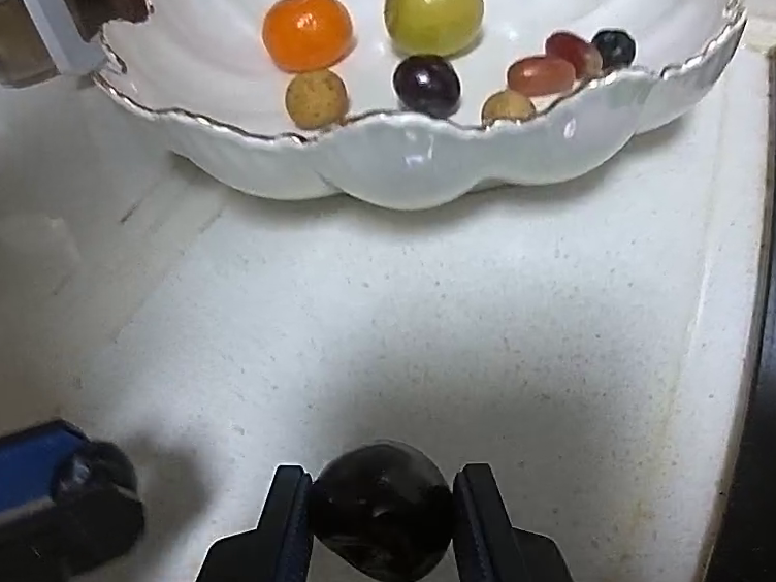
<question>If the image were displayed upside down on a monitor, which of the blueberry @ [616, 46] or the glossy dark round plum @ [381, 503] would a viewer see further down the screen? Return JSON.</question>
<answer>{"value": "the blueberry"}</answer>
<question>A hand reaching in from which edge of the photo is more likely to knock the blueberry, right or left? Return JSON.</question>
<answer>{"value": "right"}</answer>
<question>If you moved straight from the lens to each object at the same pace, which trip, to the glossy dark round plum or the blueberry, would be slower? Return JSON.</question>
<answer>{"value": "the blueberry"}</answer>
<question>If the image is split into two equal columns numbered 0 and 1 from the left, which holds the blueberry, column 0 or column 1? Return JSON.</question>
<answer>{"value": "column 1"}</answer>
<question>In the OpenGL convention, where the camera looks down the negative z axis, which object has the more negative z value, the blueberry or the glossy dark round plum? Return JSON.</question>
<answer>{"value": "the blueberry"}</answer>
